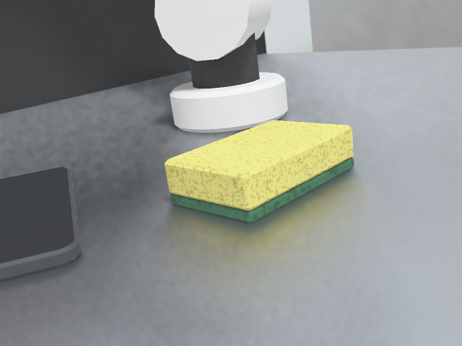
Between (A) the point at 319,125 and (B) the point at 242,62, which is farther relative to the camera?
(B) the point at 242,62

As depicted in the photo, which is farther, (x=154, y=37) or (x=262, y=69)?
(x=154, y=37)

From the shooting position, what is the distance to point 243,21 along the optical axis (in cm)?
43.0

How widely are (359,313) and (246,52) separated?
326 millimetres

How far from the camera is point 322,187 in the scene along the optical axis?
29.9 cm

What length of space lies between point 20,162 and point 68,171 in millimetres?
101

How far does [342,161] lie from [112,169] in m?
0.169

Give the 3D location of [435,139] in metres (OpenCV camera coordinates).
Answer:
(0.136, -0.022, 0.358)

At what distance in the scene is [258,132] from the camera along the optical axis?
0.329 meters

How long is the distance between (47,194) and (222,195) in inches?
4.69

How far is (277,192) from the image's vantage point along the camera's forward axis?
0.274 metres

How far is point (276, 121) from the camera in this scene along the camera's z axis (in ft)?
1.160

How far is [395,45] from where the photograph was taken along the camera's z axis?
4.030 meters

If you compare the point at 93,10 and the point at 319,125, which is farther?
the point at 93,10

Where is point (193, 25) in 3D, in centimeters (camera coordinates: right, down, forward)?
(-3.1, -12.1, 44.3)

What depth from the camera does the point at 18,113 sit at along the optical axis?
72.1 centimetres

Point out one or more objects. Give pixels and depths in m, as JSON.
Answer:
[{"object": "sponge", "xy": [259, 168], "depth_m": 0.263}]

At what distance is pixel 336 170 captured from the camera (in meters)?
0.310
